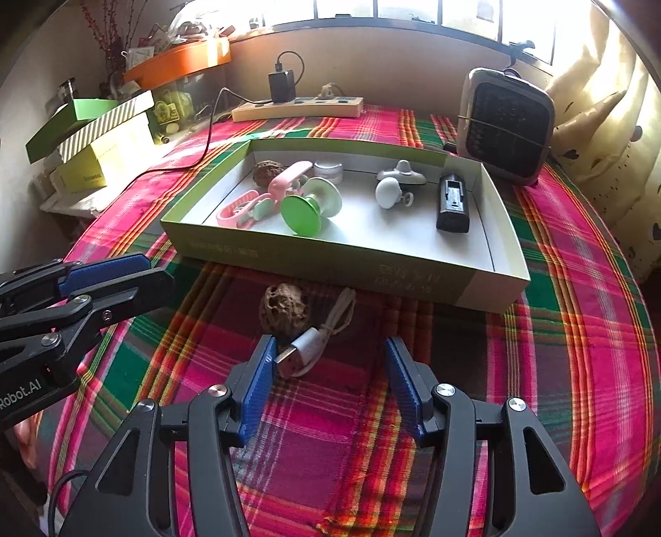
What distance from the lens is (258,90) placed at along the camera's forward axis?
508mm

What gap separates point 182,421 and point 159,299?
6.0 centimetres

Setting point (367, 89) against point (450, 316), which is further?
point (367, 89)

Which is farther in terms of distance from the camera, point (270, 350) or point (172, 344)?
point (172, 344)

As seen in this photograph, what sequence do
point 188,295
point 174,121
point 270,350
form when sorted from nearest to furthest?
1. point 270,350
2. point 188,295
3. point 174,121

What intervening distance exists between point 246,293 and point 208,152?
279 mm

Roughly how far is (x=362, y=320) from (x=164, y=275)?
0.346ft

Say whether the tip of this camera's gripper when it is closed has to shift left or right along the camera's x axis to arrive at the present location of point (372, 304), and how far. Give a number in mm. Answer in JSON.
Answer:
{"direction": "right", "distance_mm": 25}

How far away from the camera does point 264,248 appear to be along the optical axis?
0.463ft

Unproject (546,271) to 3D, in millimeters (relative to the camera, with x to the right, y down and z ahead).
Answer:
(181, -5, 155)

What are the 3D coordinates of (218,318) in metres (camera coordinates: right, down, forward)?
(-0.067, 0.025, 0.144)

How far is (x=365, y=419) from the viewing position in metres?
0.107

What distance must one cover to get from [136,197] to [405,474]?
1.285 ft

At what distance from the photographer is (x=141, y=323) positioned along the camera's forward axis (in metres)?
0.142

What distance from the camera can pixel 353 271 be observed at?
0.452 feet

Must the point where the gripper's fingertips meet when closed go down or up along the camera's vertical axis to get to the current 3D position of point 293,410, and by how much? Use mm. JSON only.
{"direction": "down", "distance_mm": 28}

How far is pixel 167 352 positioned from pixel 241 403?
0.306 ft

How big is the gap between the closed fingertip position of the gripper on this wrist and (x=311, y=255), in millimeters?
50

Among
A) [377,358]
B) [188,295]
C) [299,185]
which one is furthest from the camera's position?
[299,185]

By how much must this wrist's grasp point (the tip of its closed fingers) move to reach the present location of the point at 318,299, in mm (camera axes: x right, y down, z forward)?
(-7, -24, 21)

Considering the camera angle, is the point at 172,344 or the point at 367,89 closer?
the point at 172,344

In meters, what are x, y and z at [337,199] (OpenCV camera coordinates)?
(0.006, -0.054, 0.173)

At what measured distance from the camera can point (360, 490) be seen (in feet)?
0.277

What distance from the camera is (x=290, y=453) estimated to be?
0.319 ft

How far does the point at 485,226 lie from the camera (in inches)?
7.11

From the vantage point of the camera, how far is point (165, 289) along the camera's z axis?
10.1 cm

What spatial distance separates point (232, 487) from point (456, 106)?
642 mm
